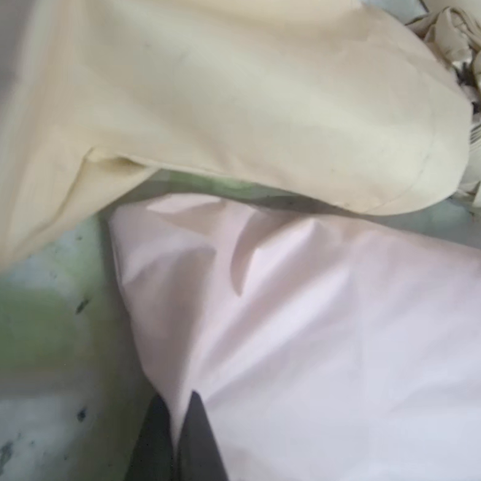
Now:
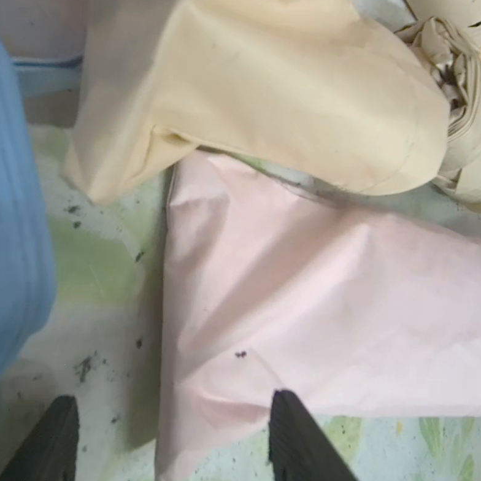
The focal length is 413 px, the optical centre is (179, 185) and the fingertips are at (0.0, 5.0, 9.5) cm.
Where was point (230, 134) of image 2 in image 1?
[195, 154]
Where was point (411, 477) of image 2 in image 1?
out of view
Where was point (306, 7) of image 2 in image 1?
out of view
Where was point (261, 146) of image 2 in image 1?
[237, 167]
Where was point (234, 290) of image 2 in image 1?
[207, 346]
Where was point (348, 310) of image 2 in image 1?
[359, 363]
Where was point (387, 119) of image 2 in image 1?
[396, 129]
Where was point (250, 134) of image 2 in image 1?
[220, 154]
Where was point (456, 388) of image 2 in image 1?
out of view
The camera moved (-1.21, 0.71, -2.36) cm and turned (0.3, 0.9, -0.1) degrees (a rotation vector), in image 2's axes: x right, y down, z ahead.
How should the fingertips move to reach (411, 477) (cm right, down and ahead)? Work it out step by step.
Match in image 1: out of view, so can't triangulate
Depth ≈ 23.4 cm
Right of the camera ≈ 13.2 cm
Down from the camera ≈ 15.5 cm
Offset = (right, down, depth) - fingertips = (13.2, 15.5, 23.4) - (0.0, 5.0, 9.5) = (13.2, 10.5, 13.9) cm
Is that point where the fingertips would close? no
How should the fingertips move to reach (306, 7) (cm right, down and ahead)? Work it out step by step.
Match in image 1: out of view, so can't triangulate
Depth ≈ 9.0 cm
Right of the camera ≈ 2.8 cm
Down from the camera ≈ -3.6 cm
Offset = (right, down, depth) - fingertips = (2.8, -3.6, 9.0) - (0.0, 5.0, 9.5) = (2.8, -8.6, -0.5) cm
Is that point where the fingertips would close? no
